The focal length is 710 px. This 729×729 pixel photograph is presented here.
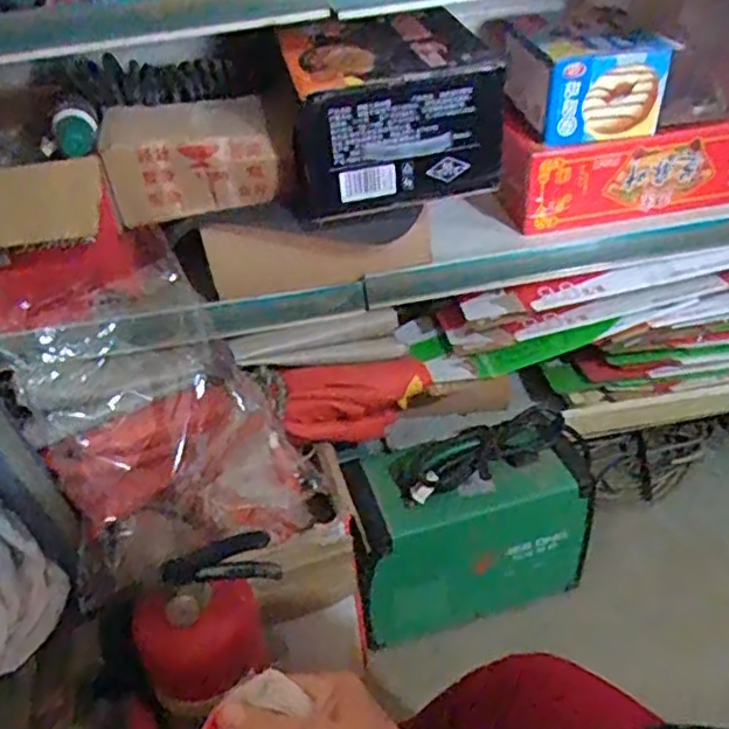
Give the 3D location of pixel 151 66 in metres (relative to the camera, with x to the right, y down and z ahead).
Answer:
(-0.289, -0.405, 0.957)

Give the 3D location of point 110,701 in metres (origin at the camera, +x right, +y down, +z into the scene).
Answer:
(-0.275, 0.364, 0.763)

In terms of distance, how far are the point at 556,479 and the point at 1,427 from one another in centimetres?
72.1

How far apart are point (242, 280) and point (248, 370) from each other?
0.12 metres

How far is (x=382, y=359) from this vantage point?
3.384 ft

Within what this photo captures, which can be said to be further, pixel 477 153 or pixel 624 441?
pixel 624 441

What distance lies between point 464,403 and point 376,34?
60.2 cm

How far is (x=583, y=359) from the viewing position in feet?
3.67

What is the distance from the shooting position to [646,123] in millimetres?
1033

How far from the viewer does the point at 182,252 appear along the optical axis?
94.0 centimetres

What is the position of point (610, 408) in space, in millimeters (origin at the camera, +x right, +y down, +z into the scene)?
(393, 70, 1129)

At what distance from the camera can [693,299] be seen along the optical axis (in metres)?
1.07

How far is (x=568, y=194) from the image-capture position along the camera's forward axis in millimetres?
1041

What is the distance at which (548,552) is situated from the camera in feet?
3.37

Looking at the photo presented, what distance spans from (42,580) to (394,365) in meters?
0.52

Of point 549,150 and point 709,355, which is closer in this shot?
point 549,150

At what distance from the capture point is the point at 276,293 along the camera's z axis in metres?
0.98

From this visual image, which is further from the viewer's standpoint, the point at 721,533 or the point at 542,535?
the point at 721,533

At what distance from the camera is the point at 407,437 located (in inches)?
45.38

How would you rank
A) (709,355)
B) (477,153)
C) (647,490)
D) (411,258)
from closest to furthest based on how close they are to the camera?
(477,153) → (411,258) → (709,355) → (647,490)

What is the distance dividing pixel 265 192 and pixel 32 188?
0.902 feet

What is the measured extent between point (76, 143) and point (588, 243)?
702 mm

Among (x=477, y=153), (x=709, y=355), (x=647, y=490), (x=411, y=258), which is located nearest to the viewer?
(x=477, y=153)
